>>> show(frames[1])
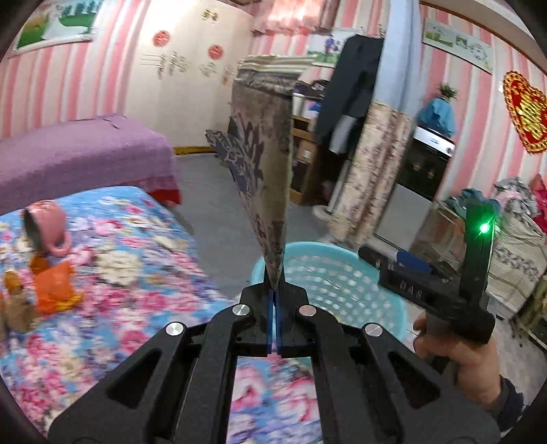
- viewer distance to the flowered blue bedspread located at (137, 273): 223 millimetres
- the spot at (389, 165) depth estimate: 1110 millimetres
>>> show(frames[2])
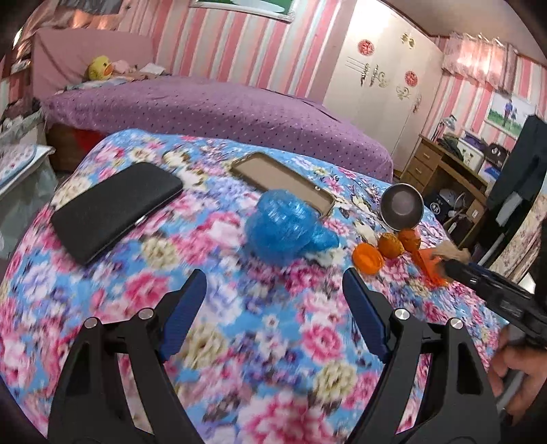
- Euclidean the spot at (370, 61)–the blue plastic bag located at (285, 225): 2603 millimetres
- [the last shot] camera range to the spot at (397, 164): 2577 millimetres
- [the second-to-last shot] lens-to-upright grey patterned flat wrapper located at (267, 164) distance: 64 millimetres
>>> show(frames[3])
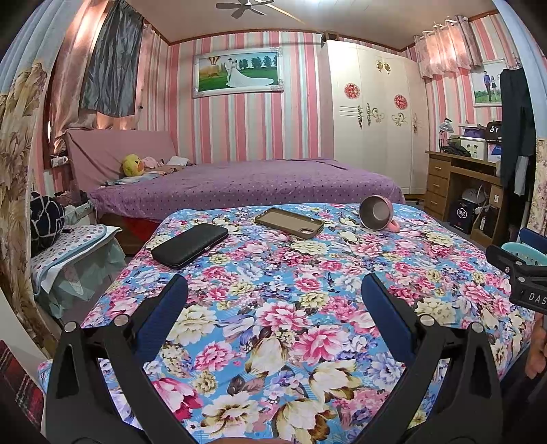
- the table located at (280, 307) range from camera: 237 millimetres
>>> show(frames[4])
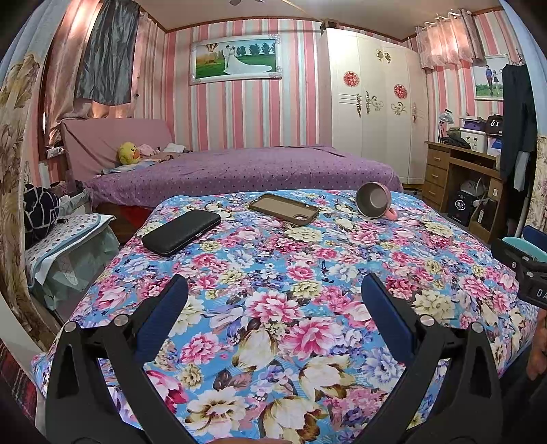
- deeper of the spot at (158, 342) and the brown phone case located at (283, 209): The brown phone case located at (283, 209)
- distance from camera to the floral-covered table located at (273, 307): 217 millimetres
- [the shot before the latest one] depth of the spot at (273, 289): 274 millimetres
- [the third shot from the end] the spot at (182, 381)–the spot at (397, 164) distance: 3201 millimetres
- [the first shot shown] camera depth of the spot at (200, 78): 2047 millimetres
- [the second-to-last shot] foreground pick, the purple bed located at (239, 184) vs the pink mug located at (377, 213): The pink mug
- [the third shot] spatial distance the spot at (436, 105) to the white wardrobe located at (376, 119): 1103 millimetres
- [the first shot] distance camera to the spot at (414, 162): 1357 millimetres
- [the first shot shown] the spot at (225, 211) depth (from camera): 1441 millimetres
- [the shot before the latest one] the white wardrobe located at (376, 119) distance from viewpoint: 2264 millimetres
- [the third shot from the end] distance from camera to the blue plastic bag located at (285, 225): 171 millimetres
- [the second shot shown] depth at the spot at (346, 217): 293 millimetres
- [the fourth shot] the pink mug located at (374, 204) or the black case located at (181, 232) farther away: The pink mug
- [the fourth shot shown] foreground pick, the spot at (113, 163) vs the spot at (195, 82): The spot at (113, 163)
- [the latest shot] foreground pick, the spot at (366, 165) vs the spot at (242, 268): The spot at (242, 268)
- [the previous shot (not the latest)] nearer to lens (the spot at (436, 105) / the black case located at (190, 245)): The black case located at (190, 245)
